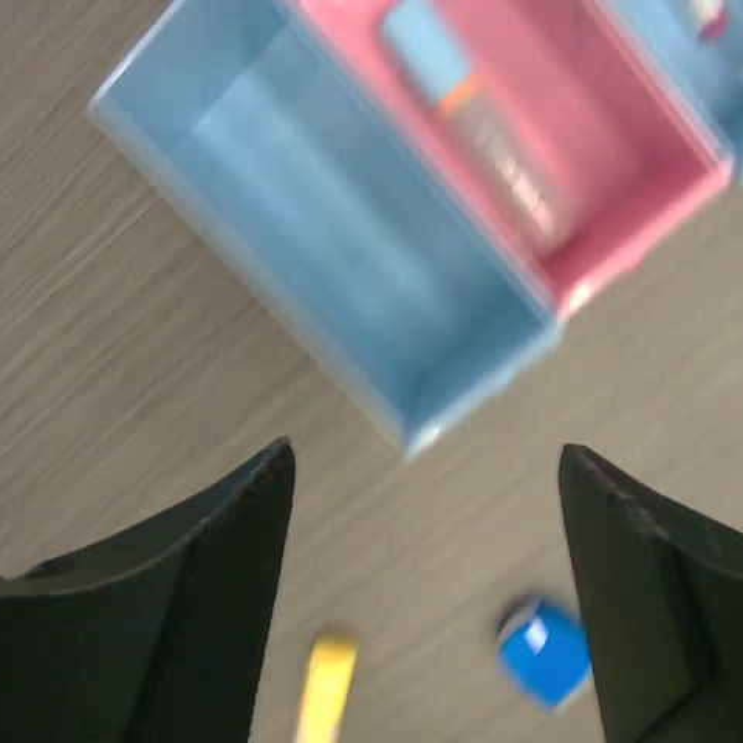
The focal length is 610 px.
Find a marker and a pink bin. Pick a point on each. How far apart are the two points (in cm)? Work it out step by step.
Marker: pixel (327, 681), depth ≈ 32.3 cm
Pink bin: pixel (601, 171), depth ≈ 26.9 cm
Gap in the image plane ≈ 28.7 cm
Depth gap = 32.3 − 26.9 = 5.4 cm
Straight-line distance = √(gap in the image plane² + depth gap²) = √(28.7² + 5.4²) = 29.2 cm
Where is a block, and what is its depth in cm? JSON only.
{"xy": [544, 650], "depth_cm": 30.9}
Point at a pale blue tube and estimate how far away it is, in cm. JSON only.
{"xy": [469, 109], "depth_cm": 25.1}
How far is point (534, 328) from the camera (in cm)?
22.3
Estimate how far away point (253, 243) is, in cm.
23.4
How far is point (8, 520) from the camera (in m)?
0.33
